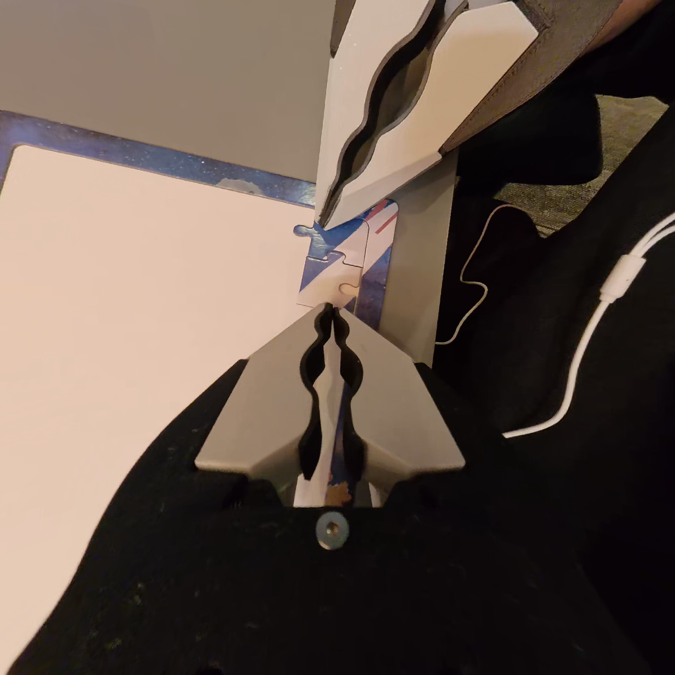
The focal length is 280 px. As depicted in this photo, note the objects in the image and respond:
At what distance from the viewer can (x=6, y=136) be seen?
0.475 ft

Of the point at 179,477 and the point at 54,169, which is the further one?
the point at 54,169

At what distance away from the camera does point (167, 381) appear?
0.474 ft

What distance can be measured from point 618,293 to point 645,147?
81 millimetres

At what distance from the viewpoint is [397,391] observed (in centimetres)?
8.5

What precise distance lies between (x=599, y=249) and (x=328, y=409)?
0.469ft

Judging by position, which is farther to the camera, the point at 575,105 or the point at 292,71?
the point at 575,105

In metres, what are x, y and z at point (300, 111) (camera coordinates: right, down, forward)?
(-0.021, -0.130, 0.163)

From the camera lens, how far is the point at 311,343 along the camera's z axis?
0.341 ft

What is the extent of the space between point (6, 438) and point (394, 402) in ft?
0.604

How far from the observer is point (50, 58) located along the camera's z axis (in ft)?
0.492

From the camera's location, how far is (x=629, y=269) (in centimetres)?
9.1

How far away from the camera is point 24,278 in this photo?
5.55 inches

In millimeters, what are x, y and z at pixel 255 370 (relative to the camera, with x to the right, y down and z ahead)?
(-27, 11, 92)

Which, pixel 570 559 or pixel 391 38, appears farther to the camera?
pixel 391 38

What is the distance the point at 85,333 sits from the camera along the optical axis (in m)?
0.142

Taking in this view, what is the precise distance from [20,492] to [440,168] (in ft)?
0.905

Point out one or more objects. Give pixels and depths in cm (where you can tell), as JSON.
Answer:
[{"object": "white board", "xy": [146, 292], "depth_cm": 14.7}, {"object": "white cable", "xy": [589, 330]}]
